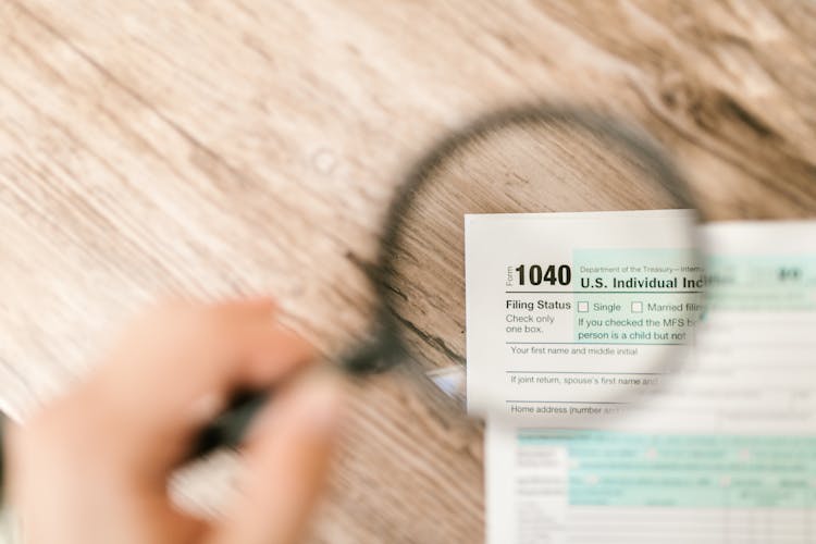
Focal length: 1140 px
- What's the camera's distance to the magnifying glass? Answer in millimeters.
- 311 millimetres.
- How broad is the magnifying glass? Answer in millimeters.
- 83 millimetres.
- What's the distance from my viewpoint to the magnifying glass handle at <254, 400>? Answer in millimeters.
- 277 millimetres.
